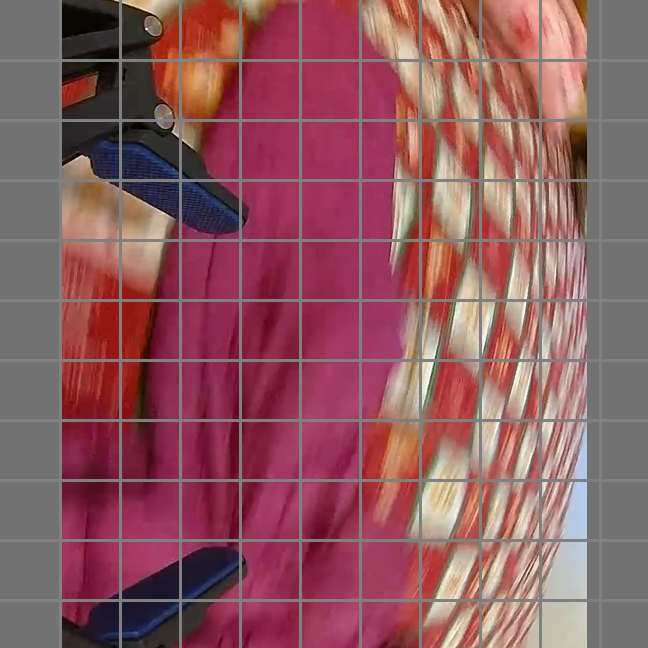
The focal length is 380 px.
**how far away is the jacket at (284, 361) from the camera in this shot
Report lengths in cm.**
Close to 19.1 centimetres.

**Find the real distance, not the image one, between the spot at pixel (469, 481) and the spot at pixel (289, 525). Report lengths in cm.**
About 25.2 centimetres.

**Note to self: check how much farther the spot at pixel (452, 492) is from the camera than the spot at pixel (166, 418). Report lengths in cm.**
Just about 17.2 centimetres.

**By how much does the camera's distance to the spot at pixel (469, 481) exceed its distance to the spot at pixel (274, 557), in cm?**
18.0 centimetres, approximately.

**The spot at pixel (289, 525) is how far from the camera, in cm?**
18.1 centimetres.

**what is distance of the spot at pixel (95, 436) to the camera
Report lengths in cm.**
It's about 14.2 centimetres away.

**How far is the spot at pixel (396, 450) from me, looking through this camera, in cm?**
28.1 centimetres or so.

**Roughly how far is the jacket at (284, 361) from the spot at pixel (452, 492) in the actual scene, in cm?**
Best guess: 24.6 centimetres.

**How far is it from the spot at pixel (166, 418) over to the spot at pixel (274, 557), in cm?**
I'd say 9.5 centimetres.

